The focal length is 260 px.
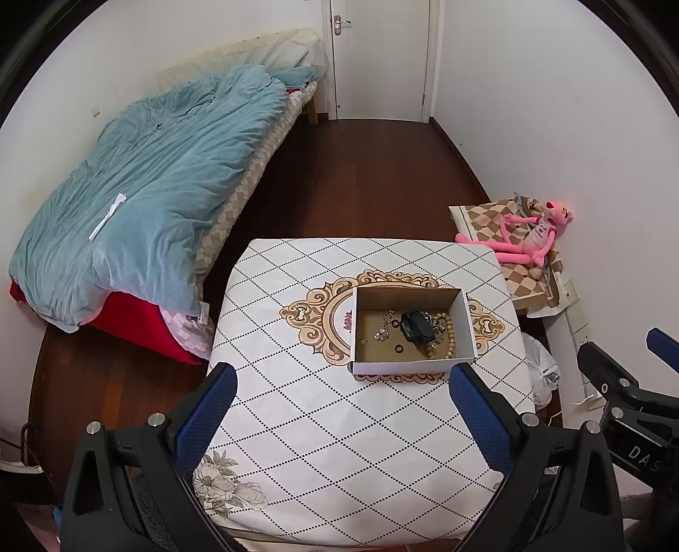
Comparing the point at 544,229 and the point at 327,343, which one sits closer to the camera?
the point at 327,343

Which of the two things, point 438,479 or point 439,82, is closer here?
point 438,479

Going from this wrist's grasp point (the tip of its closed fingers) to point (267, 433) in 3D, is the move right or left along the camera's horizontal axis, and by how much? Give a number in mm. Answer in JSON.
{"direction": "left", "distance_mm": 110}

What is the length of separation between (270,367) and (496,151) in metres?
1.39

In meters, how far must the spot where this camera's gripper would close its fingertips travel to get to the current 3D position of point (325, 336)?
0.30

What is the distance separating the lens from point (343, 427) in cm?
34.3

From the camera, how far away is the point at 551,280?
70.1 centimetres

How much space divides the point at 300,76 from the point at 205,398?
1.94 meters

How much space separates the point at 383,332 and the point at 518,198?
896mm

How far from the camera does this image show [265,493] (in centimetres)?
28.1

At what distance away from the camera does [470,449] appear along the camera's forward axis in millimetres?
306

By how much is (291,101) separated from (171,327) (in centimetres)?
131.5

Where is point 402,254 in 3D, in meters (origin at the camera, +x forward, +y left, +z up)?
(0.520, -0.126, 0.070)

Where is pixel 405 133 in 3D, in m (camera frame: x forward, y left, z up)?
(1.838, -0.529, 1.282)

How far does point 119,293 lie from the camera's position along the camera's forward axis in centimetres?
45.0

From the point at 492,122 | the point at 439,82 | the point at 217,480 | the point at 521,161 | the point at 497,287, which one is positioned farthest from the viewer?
the point at 439,82

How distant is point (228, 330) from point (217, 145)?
562 millimetres

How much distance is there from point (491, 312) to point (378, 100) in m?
2.22

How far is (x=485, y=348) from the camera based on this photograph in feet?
1.30

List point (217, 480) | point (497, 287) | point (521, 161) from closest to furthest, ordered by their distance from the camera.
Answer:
point (217, 480)
point (497, 287)
point (521, 161)

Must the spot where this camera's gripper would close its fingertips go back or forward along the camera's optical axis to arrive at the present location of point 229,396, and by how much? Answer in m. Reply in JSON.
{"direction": "back", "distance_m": 0.029}

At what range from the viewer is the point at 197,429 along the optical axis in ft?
0.23

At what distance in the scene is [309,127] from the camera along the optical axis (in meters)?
1.94

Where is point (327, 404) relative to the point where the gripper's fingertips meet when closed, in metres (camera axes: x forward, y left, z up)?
(0.234, 0.020, -0.139)

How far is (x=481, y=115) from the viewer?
1.09 meters

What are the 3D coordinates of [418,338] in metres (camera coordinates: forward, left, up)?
(0.403, -0.125, -0.081)

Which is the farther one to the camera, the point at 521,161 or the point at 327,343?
the point at 521,161
